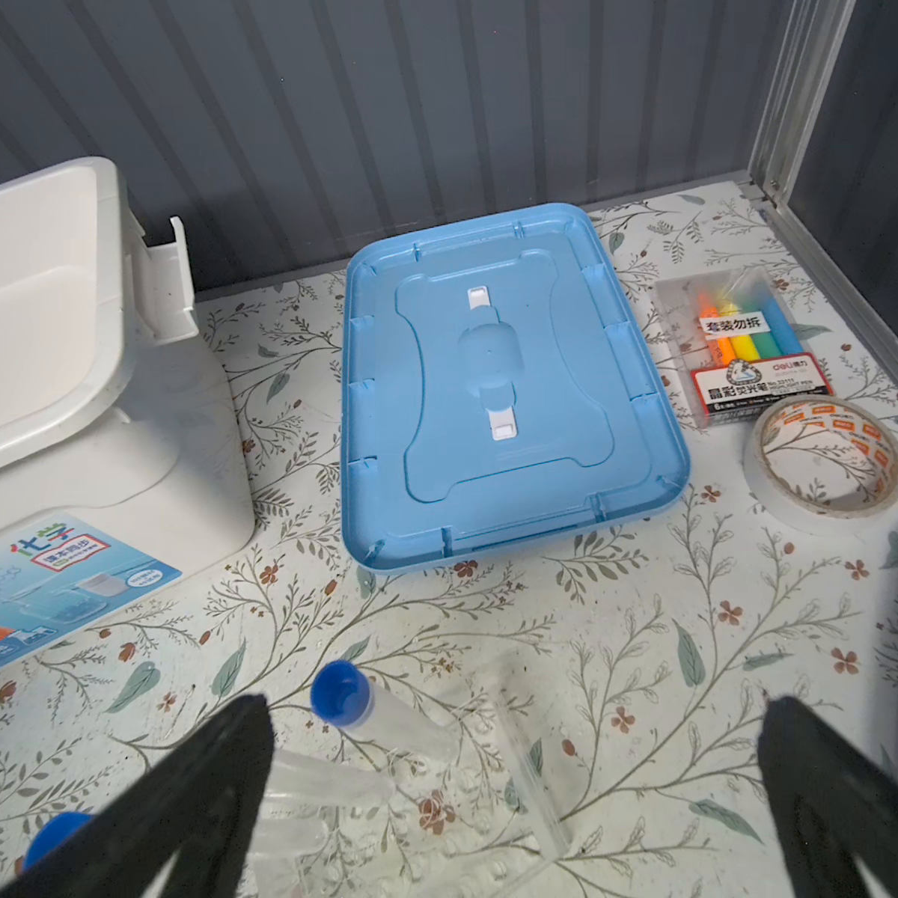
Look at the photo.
(1) Can you tell me if the blue lid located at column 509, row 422 is too wide for a gripper that opens to 35 centimeters?
Solution: no
(2) Getting the tape roll to the blue lid means moving it which way on screen, right or left?
Solution: left
